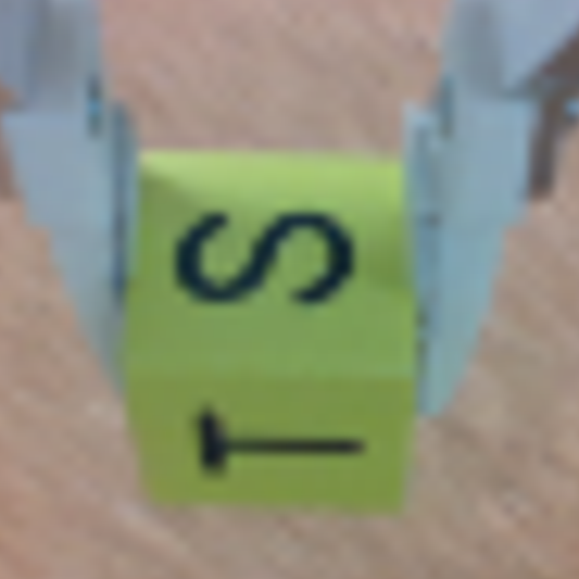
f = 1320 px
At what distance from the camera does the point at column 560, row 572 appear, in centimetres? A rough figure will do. Around 25 centimetres.
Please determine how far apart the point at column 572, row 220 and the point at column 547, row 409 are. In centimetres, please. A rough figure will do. Around 5 centimetres.
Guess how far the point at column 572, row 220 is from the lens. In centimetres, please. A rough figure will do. Around 30 centimetres.
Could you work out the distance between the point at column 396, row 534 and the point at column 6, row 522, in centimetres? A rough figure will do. Around 8 centimetres.
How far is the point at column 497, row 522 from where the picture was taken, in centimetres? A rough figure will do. Around 26 centimetres.
